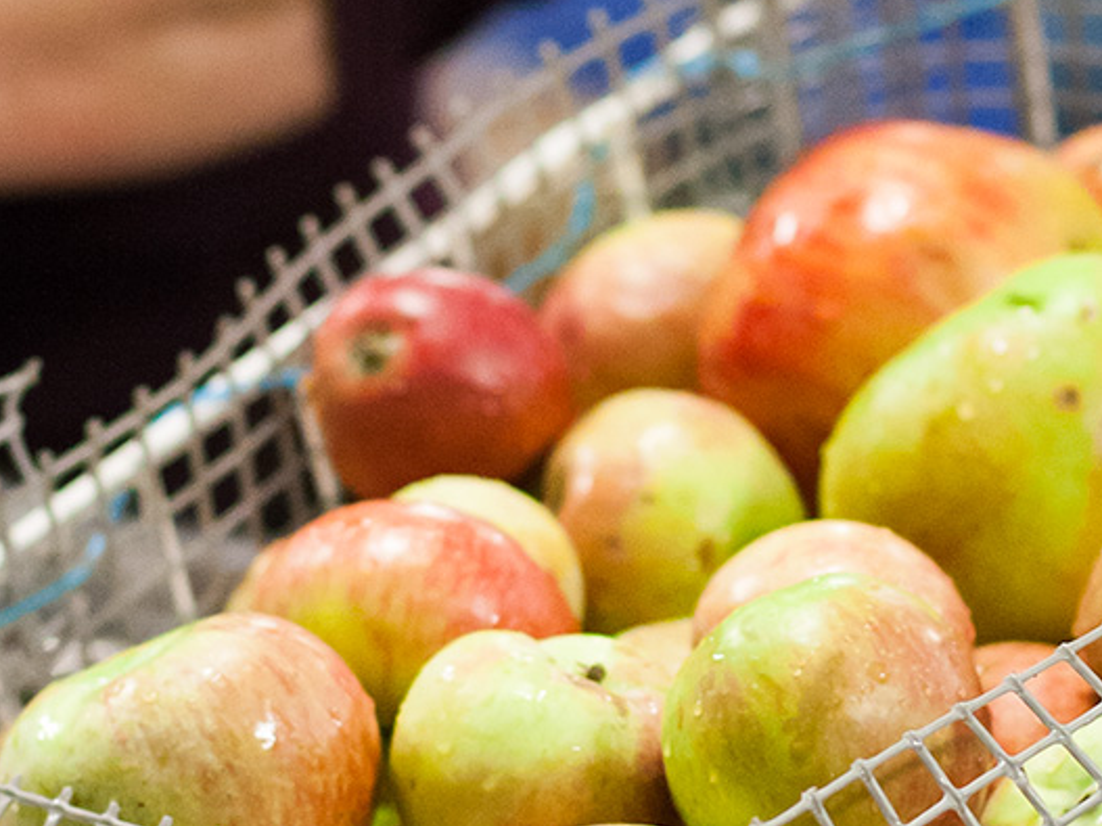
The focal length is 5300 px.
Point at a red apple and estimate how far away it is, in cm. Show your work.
Position in the image: (877, 264)
Edges: (701, 387), (1036, 151)
Apparent size = sqrt((1036 - 701)**2 + (387 - 151)**2) = 410 px
Physical size ~ 9.8 cm
Depth = focal length * physical size / apparent size = 5300 * 9.8 / 410 = 126.7 cm
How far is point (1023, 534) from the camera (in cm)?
117.6
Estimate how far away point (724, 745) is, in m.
1.080
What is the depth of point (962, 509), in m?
1.180
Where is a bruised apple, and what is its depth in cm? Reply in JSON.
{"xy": [1040, 436], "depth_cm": 117.3}
